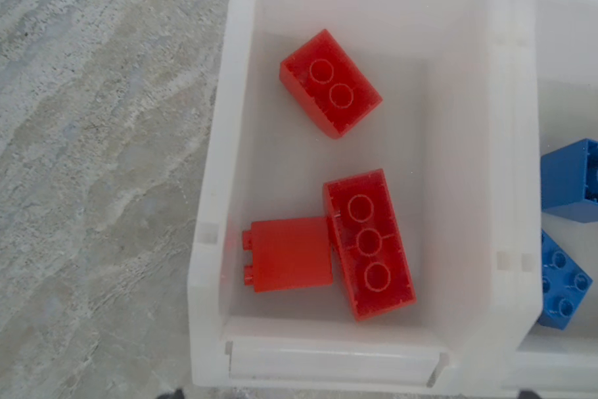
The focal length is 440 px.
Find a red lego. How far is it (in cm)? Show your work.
Pixel: (321, 74)
Endpoints: (299, 49), (357, 122)
Apparent size = √((357 - 299)² + (122 - 49)²) = 93 px
True size ≈ 4.7 cm
Distance = focal length · true size / apparent size = 440 · 4.7 / 93 = 22.2 cm
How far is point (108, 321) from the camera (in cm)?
20.9
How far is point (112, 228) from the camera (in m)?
0.218
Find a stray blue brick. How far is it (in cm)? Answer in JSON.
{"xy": [566, 282], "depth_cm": 23.3}
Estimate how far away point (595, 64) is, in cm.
25.4
